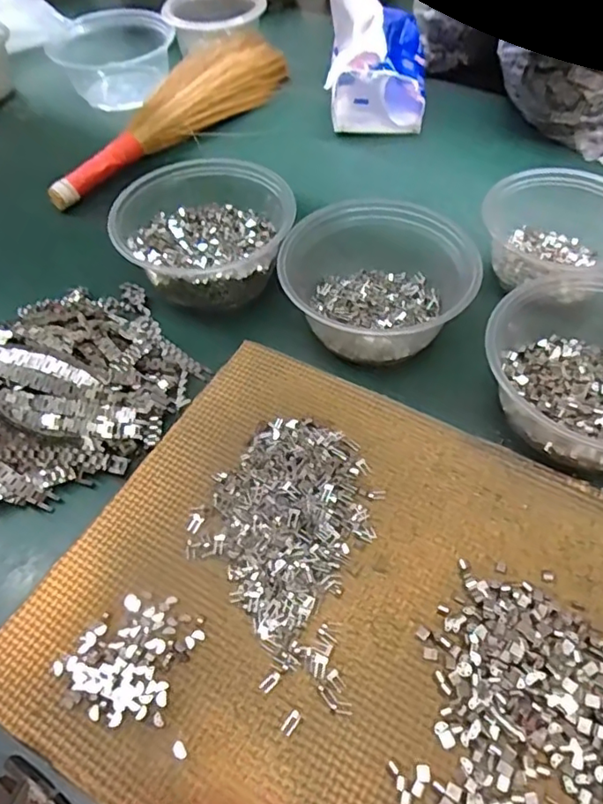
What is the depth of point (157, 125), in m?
0.555
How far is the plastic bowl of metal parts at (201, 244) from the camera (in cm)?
44.7
